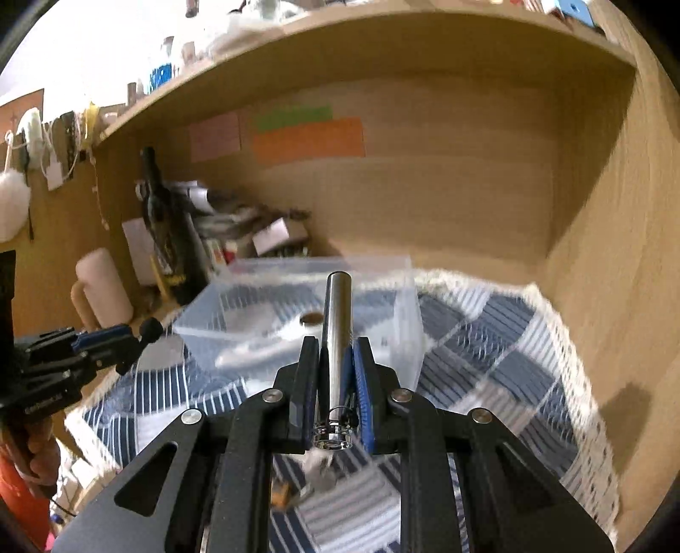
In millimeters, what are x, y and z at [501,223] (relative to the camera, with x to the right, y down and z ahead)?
(263, -92, 345)

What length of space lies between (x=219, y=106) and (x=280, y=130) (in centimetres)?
12.6

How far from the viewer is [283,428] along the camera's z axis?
0.067m

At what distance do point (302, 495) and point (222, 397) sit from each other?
14.0 cm

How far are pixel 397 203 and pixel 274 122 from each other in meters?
0.255

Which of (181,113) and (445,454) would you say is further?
(181,113)

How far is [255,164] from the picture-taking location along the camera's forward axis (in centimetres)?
44.2

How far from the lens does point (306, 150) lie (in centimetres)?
40.0

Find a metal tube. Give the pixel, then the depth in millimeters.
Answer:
(335, 323), 122 millimeters

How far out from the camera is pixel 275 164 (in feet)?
1.412

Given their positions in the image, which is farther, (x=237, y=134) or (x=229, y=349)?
(x=237, y=134)

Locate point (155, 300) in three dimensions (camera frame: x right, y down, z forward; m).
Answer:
(-0.367, 0.038, 0.449)

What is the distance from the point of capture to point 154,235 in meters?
0.351

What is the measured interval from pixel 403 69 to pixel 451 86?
75mm

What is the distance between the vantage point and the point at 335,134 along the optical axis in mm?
370

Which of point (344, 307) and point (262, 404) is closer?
point (262, 404)

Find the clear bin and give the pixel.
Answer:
(298, 297)

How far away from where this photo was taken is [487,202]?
339mm

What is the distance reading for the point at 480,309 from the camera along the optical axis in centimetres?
32.3
